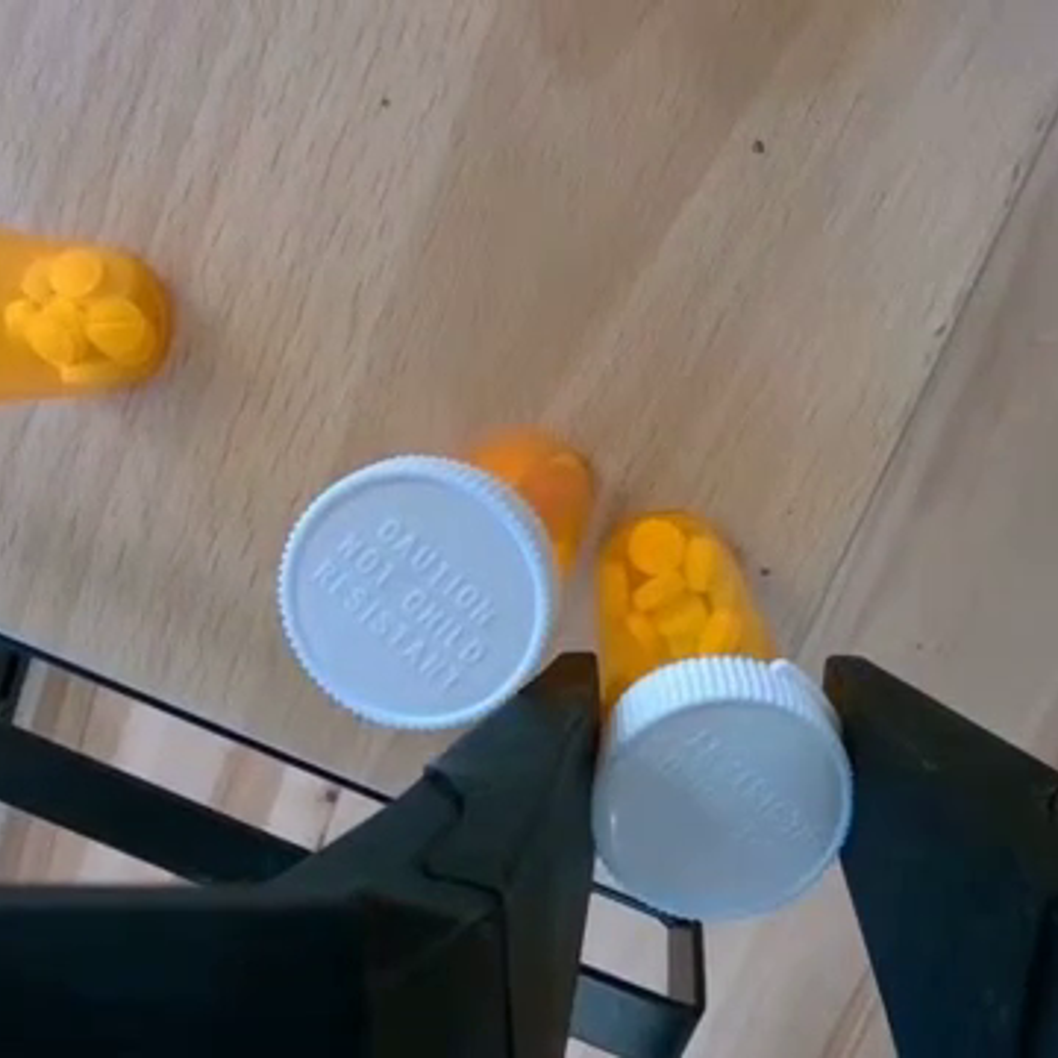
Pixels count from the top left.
Prompt: Tell me the width of the white ribbed cap seen at [421, 574] in the real world.
1) 0.5 inches
2) 1.1 inches
Response: 2

Prompt: Compute the depth of the white ribbed cap seen at [421, 574] in camera coordinates.
1) 2.3 inches
2) 5.7 inches
3) 1.4 inches
4) 3.6 inches
Response: 4

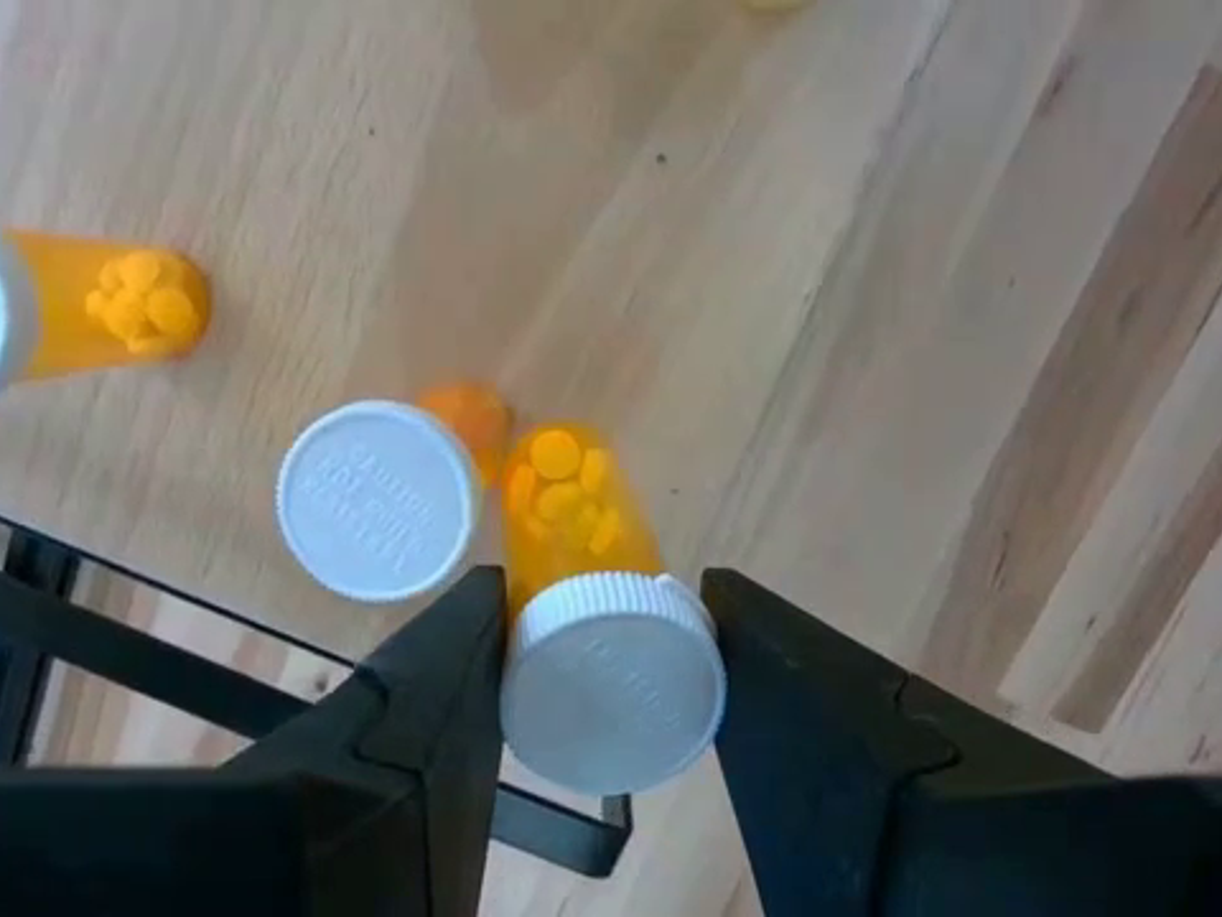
Prompt: Compute the depth of the white ribbed cap seen at [375, 480] in camera coordinates.
1) 2.2 inches
2) 4.2 inches
3) 8.0 inches
4) 1.2 inches
Response: 2

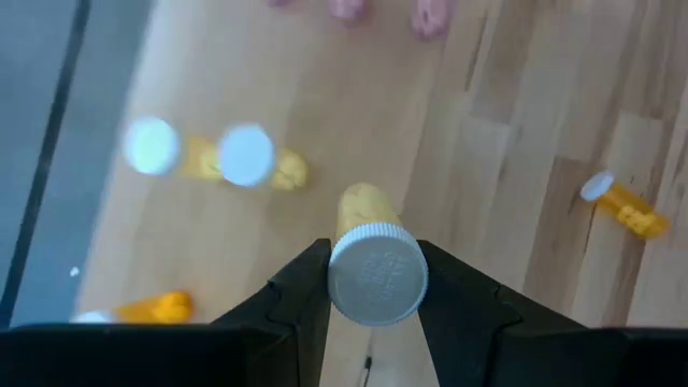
Prompt: Compute the depth of the yellow bottle seen at [603, 191] in camera coordinates.
1) 24.1 inches
2) 11.3 inches
3) 51.7 inches
4) 5.3 inches
Response: 2

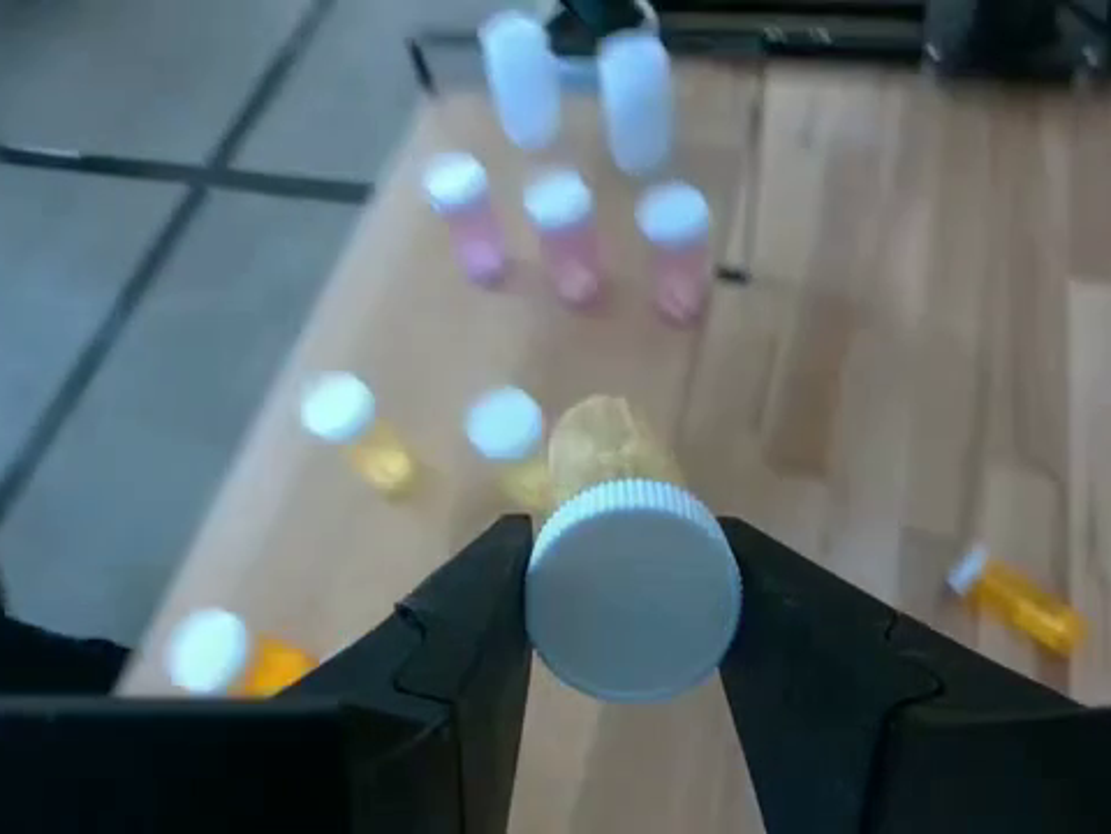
Prompt: Compute the depth of the yellow bottle seen at [989, 582] in camera coordinates.
1) 11.0 inches
2) 15.5 inches
Response: 2

